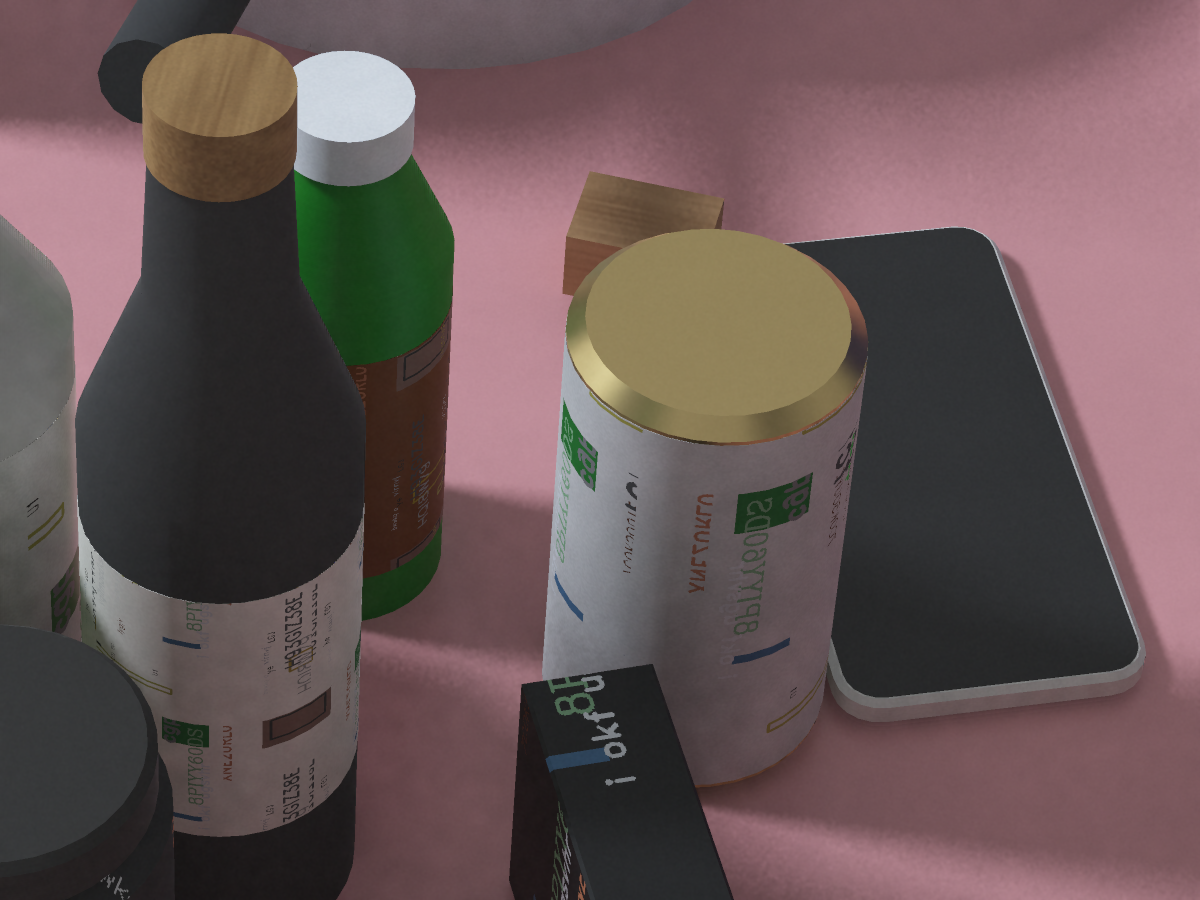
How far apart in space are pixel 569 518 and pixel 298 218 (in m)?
0.090

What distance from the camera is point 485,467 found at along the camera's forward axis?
3.926ft

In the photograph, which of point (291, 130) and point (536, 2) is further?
point (536, 2)

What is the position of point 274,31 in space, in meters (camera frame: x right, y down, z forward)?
(-0.086, -0.111, 1.299)

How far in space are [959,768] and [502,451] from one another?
0.475 ft

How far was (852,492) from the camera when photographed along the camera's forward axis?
1186mm

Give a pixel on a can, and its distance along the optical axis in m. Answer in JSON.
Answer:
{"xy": [707, 486], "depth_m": 1.052}

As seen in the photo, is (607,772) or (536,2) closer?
(607,772)

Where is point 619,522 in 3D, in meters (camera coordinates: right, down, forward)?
(0.004, 0.016, 1.069)

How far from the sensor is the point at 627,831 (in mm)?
1030

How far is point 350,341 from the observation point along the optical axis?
3.581ft

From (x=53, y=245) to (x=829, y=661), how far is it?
0.237 meters

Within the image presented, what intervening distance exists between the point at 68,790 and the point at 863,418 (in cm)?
32.6

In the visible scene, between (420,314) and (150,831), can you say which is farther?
(420,314)

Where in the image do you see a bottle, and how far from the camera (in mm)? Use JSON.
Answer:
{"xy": [230, 491], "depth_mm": 986}

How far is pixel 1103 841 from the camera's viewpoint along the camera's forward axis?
112.4 cm

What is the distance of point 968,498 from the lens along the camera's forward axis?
118.7 centimetres

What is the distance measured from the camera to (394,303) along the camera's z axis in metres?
1.088

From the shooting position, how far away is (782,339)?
1059mm
